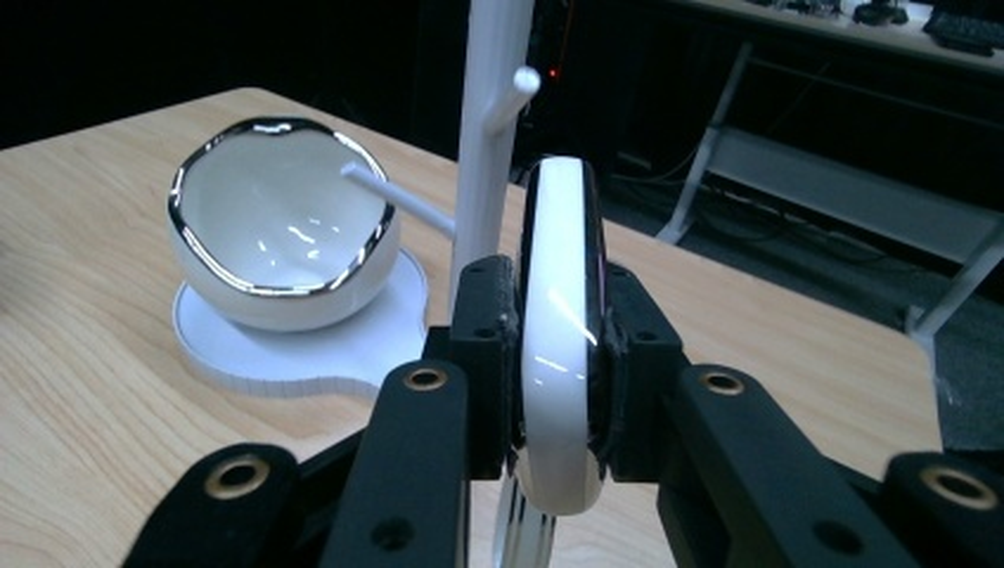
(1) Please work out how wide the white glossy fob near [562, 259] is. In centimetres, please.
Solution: 1.2 cm
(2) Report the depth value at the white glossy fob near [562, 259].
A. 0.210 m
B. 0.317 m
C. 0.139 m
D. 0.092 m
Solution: D.
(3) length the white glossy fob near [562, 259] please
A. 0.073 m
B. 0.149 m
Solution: A.
